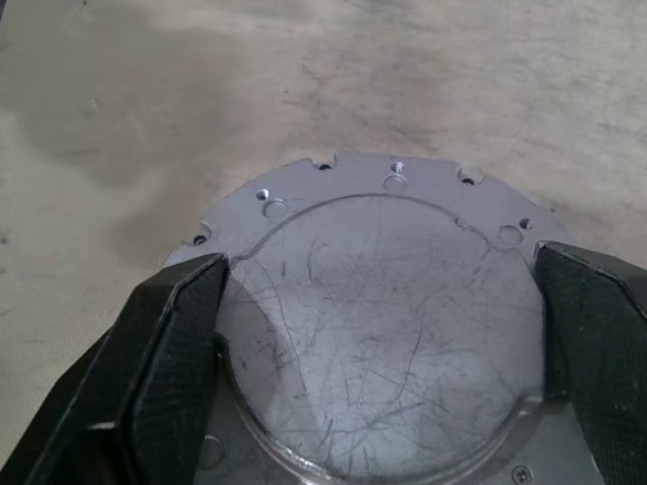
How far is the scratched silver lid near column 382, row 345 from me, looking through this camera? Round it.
9cm
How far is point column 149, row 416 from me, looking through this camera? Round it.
6cm
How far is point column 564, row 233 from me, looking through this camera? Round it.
10cm
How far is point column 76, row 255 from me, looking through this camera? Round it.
15cm
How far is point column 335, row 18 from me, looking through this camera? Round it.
19cm
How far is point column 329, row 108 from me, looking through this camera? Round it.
17cm
